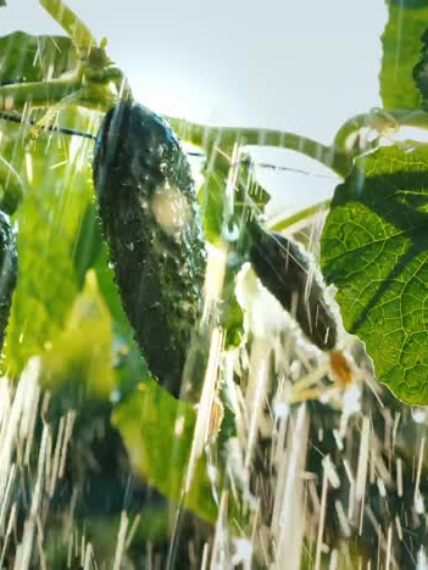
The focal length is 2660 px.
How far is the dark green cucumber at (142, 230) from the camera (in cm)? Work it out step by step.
Edge pixels: (125, 100), (177, 397)
Actual size ~ 10.1 cm
Size in the image = sqrt((177 - 125)**2 + (397 - 100)**2) = 302 px
Distance from the camera = focal length * actual size / size in the image = 2660 * 10.1 / 302 = 89.0 cm
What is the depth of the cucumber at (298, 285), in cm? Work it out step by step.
Edge pixels: (248, 227), (337, 333)
Actual size ~ 4.9 cm
Size in the image = sqrt((337 - 248)**2 + (333 - 227)**2) = 138 px
Distance from the camera = focal length * actual size / size in the image = 2660 * 4.9 / 138 = 94.4 cm
